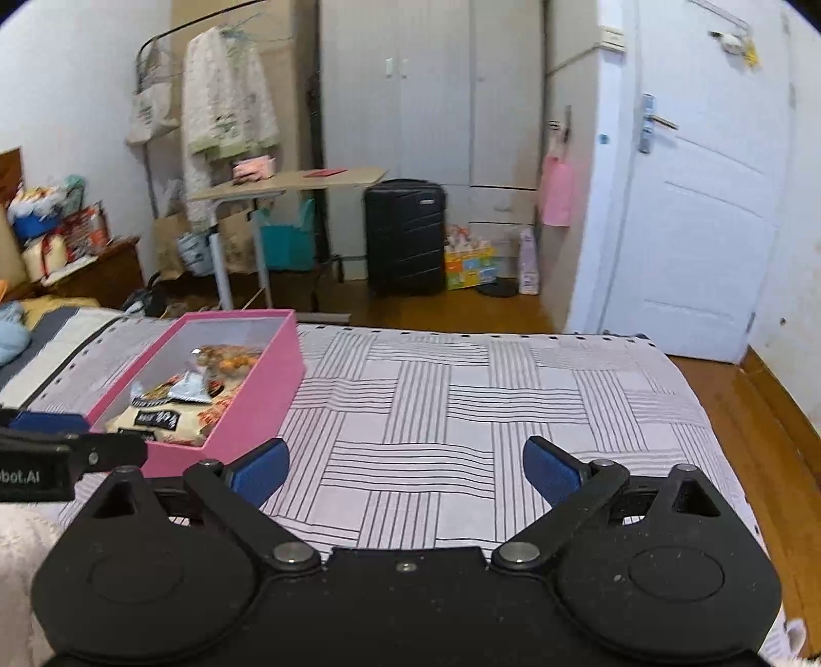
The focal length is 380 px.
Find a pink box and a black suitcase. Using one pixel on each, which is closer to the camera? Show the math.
Pink box: at (255, 415), depth ≈ 41.1 cm
Black suitcase: at (403, 209), depth ≈ 156.6 cm
Depths: 41.1 < 156.6
Answer: pink box
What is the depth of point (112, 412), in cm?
38.4
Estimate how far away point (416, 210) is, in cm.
156.7
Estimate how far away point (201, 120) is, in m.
1.14
